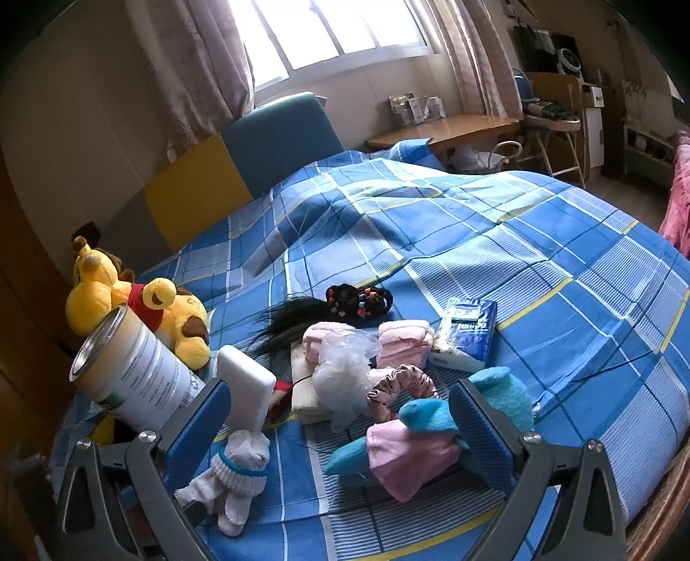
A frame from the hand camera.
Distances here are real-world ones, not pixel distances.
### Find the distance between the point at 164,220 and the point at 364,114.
approx. 101.1 centimetres

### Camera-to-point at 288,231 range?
approx. 56.0 centimetres

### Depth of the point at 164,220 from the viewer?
approx. 81.4 centimetres

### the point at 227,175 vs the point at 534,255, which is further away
the point at 227,175

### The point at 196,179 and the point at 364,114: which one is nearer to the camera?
the point at 196,179

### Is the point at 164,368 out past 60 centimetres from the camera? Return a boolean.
false

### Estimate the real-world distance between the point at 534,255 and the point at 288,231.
approx. 47.5 centimetres

